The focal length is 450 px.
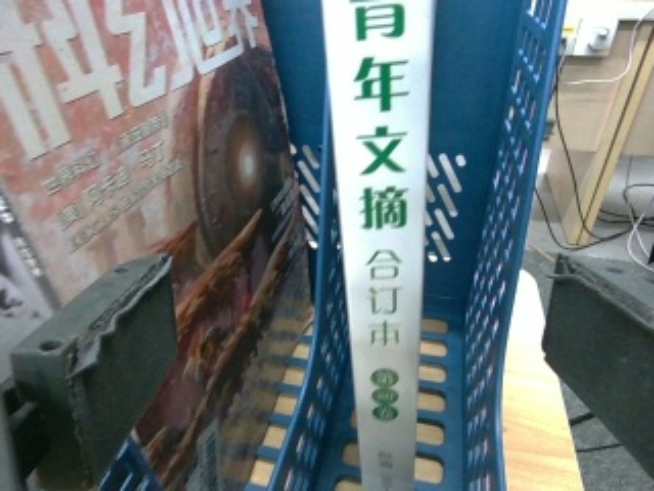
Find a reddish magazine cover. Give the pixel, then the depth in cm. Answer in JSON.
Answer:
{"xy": [144, 154], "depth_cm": 14.9}

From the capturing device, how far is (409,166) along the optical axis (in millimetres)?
81

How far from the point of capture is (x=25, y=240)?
11.0cm

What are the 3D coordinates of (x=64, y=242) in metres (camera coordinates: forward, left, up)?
(0.120, 0.072, 0.001)

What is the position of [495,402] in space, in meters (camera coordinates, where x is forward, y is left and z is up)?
(0.189, -0.072, -0.067)

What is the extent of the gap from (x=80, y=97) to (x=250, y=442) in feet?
0.678

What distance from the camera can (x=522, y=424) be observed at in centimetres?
27.9

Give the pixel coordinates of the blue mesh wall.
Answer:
[505, 254]

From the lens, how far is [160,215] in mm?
161

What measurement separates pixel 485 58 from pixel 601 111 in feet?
3.972

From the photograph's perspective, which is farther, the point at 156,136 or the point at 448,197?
the point at 448,197

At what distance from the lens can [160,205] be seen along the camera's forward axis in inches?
6.31

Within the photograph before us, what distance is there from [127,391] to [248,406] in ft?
0.605

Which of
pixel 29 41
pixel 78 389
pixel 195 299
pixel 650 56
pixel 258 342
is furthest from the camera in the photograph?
pixel 650 56

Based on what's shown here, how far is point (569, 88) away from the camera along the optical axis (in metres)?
1.208

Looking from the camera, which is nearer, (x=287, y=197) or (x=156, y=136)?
(x=156, y=136)

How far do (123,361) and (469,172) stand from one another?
26.1cm

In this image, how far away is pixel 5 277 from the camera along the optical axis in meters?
0.203

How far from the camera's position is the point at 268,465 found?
0.262 metres
